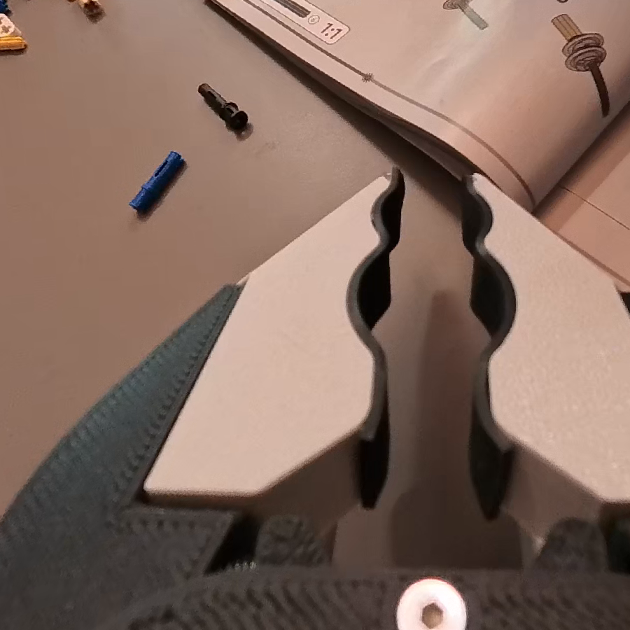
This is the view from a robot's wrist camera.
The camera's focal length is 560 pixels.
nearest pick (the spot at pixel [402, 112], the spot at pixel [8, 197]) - The spot at pixel [402, 112].
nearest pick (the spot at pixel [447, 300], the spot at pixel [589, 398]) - The spot at pixel [589, 398].
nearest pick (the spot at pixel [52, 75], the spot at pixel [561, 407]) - The spot at pixel [561, 407].
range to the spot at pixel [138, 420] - 81mm.
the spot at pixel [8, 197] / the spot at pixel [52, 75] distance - 56mm.
